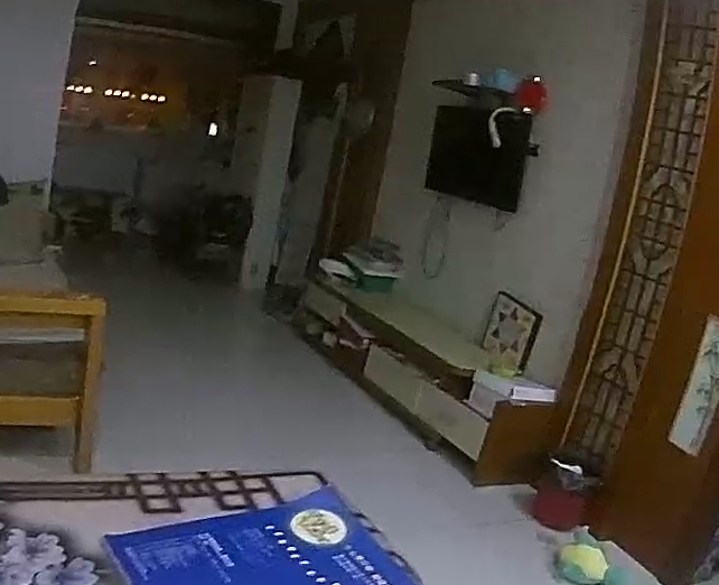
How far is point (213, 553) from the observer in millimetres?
573

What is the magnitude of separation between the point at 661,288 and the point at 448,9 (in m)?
2.172

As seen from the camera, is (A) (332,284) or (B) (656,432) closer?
(B) (656,432)

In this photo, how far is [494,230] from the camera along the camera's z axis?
334.6 centimetres

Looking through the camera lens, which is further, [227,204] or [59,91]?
[227,204]

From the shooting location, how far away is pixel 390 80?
167.21 inches

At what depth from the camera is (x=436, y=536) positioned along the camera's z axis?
221.1 cm

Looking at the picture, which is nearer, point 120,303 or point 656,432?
point 656,432

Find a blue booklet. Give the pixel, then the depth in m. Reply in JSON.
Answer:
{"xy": [272, 559], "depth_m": 0.589}

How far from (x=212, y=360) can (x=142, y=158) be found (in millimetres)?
2966

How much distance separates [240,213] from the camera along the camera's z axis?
523.5cm

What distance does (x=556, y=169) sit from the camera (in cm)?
300.9

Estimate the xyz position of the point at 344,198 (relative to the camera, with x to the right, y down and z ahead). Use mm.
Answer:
(-89, -624, 4578)

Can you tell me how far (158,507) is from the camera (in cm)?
64.7

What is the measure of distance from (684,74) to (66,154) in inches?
188.17

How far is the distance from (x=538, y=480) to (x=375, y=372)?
1005mm

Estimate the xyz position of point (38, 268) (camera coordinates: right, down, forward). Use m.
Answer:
(-1.455, -0.150, 2.928)

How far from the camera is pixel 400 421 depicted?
3155 mm
